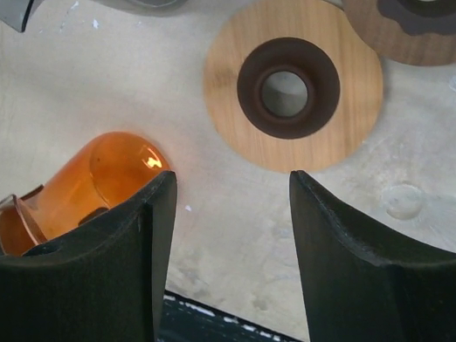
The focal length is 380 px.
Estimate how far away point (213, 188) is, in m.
0.31
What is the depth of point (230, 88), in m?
0.26
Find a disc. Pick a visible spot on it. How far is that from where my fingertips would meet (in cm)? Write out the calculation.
Where the fingertips would meet: pixel (231, 177), depth ≈ 15.0 cm
Disc: pixel (289, 34), depth ≈ 24.1 cm
Forward = object depth − fingertip depth = 24.1 − 15.0 = 9.1 cm
Right of the fingertips ≈ 3.6 cm
Down from the fingertips ≈ -8.1 cm
Total distance = √(forward² + right² + down²) = √(9.1² + 3.6² + (-8.1)²) = 12.7 cm
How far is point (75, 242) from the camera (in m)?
0.08
